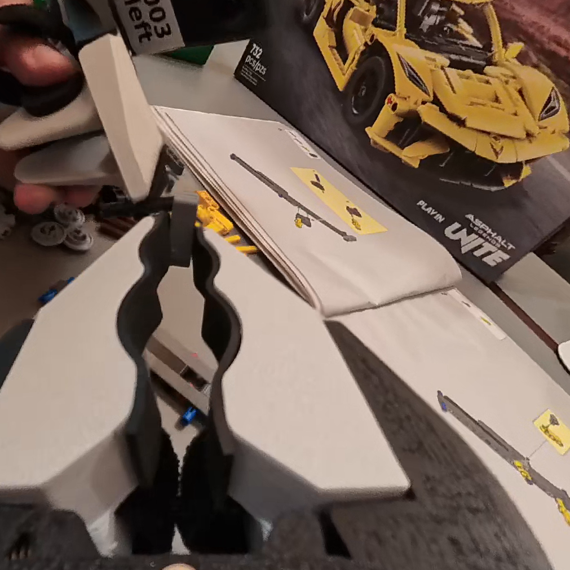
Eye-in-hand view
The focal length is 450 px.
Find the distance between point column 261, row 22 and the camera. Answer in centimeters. I'd estimate 24.0 cm.
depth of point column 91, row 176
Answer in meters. Somewhere near 0.163 m.
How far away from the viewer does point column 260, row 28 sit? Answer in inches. 9.5 in.
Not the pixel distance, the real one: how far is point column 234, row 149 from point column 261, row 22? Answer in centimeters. Just about 19.1 cm.
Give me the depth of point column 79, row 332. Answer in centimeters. Estimated at 8.5 cm.
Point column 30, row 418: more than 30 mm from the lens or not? yep
